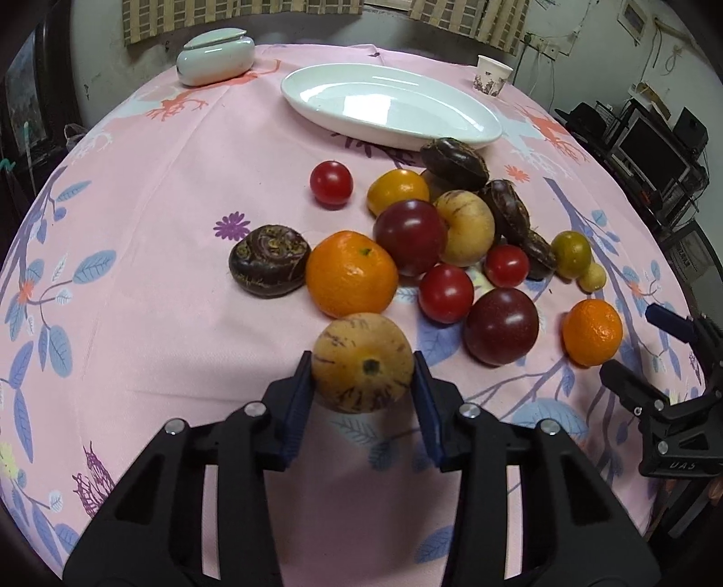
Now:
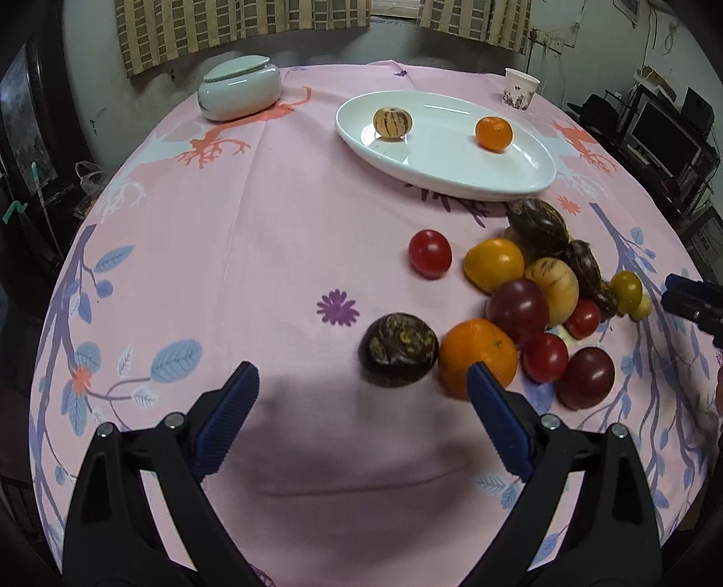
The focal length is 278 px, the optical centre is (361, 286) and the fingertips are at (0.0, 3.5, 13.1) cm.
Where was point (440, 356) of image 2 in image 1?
[307, 265]
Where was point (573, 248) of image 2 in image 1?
[491, 184]
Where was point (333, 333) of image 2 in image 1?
[221, 245]
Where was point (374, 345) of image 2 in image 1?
[241, 246]
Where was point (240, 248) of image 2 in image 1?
[170, 180]
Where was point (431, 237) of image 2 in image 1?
[333, 168]
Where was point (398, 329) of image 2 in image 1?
[268, 236]
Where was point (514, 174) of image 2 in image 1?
[445, 126]
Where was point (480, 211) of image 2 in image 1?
[405, 161]
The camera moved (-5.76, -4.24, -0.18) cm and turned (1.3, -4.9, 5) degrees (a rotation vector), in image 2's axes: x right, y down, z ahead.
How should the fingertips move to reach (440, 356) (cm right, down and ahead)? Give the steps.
Same point in image 1: (307, 265)
Lens distortion: small
Corrected for the turn = (307, 265) rotated by (-1.3, 4.9, -5) degrees = (330, 275)
Disparity in x = 330 - 440 = -110 px
Pixels from centre = 330 - 361 = -31 px
Depth = (focal length · move right - pixels from centre · move ahead) / disparity = (278 · (-5.76) - (-31) · (-0.18)) / (-110) = (-1601.28 - 5.58) / (-110) = -1606.86 / (-110) = 14.6 cm
Right of the camera ≈ 4.4 cm
Down from the camera ≈ 3.8 cm
From the fingertips = (right, down, depth) - fingertips = (4.4, 3.8, 14.6) - (0.0, 3.5, 13.1) = (4.4, 0.3, 1.5) cm
If I closed now, would that point be between the fingertips? maybe
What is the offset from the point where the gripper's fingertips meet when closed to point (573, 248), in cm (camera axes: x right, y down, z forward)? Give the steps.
Same point in image 1: (491, 184)
Lens distortion: too large to triangulate
Estimated depth ≈ 15.2 cm
Right of the camera ≈ 14.8 cm
Down from the camera ≈ -2.7 cm
From the fingertips = (right, down, depth) - fingertips = (14.8, -2.7, 15.2) - (0.0, 3.5, 13.1) = (14.8, -6.2, 2.1) cm
If I closed now, would that point be between the fingertips? no
